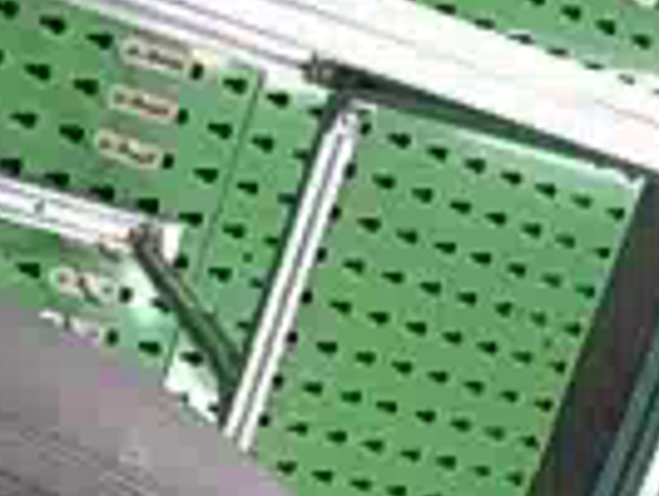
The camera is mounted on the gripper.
Could you estimate how far point column 403, row 448 is from the camera, in m? Leave out the unit.
Answer:
1.29
What's the distance to point column 274, row 404 from the camera position, in m? Leave out the unit.
Answer:
1.22
How far is point column 507, row 200 located from point column 567, row 473, in m? Leave out the unit.
Answer:
0.40
the camera and point column 47, row 270 less than 1.5 m apart?
Answer:
yes
I'm wondering how far point column 403, row 448 is from point column 47, row 270. I need it in m. Leave out the unit.
Answer:
0.48
Any idea how far point column 656, row 71 is from point column 274, row 404, in m? Leave out the unit.
Answer:
0.60
what depth is point column 656, row 71 at
I need it in m. Leave out the unit.
Answer:
1.31
How far is point column 507, row 200 from me, looking through this camera, in m? Leave out the unit.
Answer:
1.27
